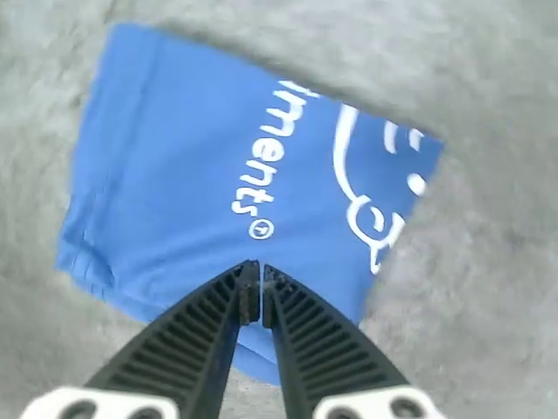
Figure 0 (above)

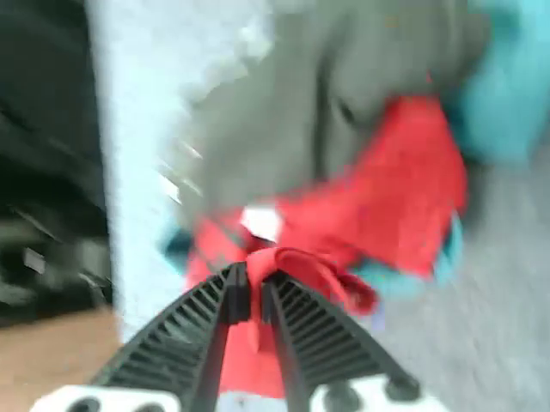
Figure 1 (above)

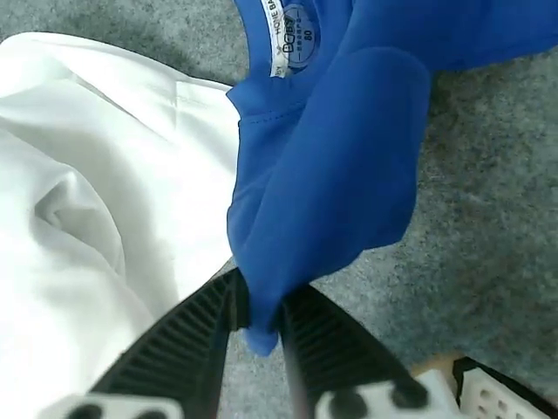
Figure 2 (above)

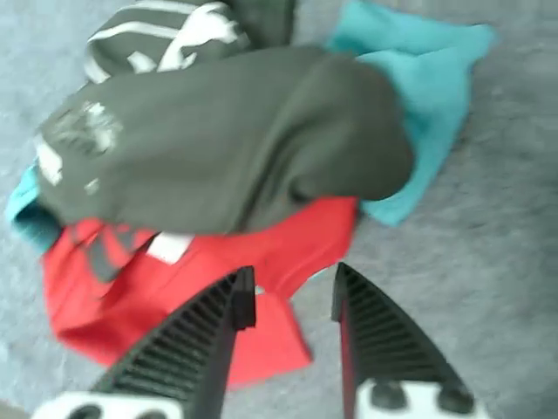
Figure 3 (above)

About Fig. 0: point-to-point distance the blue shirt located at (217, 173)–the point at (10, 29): 12.8 centimetres
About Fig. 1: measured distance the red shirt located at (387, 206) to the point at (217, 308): 10.7 centimetres
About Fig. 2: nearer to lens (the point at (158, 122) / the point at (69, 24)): The point at (158, 122)
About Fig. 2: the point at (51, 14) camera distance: 25.8 centimetres
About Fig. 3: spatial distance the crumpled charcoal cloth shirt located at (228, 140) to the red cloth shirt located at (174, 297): 11.7 centimetres
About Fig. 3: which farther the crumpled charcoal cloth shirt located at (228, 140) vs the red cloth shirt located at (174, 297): The red cloth shirt
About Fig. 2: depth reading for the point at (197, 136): 22.5 centimetres
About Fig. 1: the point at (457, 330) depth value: 22.6 centimetres
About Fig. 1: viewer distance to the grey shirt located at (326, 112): 16.9 centimetres
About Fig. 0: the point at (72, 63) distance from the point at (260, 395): 22.9 centimetres
